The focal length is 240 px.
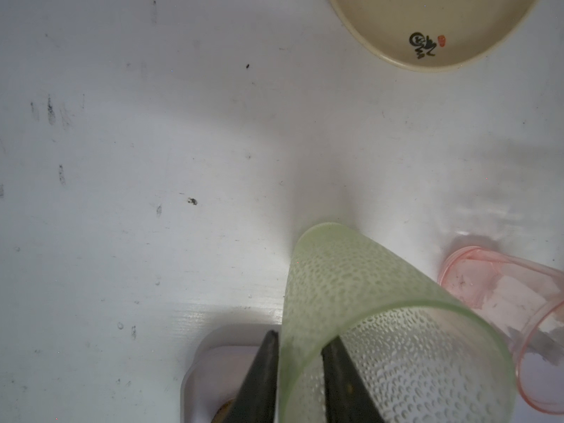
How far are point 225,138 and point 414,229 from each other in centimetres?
15.3

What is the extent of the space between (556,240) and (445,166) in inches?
4.87

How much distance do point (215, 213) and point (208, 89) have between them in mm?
77

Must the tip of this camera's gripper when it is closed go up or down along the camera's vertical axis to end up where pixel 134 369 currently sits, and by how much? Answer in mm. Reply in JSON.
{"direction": "down", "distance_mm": 70}

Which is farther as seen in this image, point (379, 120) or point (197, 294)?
point (197, 294)

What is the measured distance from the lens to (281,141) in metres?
0.16

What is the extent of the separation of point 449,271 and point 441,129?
0.11m

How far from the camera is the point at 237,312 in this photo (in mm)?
191

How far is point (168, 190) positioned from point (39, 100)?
0.288 feet

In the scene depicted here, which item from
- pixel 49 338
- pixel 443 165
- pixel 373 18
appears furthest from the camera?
pixel 49 338

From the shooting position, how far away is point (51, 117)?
158 millimetres

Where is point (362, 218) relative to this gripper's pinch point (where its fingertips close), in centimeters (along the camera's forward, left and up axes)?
(7.9, -5.4, 4.4)

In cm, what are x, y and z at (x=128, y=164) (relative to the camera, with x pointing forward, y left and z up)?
(16.5, 10.0, 2.9)

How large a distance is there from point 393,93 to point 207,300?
7.69 inches

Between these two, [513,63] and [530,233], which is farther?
[530,233]

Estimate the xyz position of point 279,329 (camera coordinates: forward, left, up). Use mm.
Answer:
(196, 2, -89)

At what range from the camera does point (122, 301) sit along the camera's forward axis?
0.613ft

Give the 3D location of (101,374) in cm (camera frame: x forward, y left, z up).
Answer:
(20.1, 14.1, -12.0)

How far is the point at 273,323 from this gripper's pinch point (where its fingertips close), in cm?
10.6

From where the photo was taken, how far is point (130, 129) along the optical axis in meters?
0.16

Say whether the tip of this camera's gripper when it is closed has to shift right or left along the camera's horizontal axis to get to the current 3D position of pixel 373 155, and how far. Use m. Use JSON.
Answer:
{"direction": "right", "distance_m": 0.058}

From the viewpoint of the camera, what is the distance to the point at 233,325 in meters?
0.19

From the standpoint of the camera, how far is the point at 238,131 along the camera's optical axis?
0.16m

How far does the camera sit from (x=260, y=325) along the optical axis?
19.5cm

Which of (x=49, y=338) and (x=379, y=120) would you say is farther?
(x=49, y=338)

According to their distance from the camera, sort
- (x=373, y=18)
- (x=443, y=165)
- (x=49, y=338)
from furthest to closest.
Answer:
1. (x=49, y=338)
2. (x=443, y=165)
3. (x=373, y=18)

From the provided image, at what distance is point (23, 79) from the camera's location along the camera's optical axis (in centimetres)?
15.3
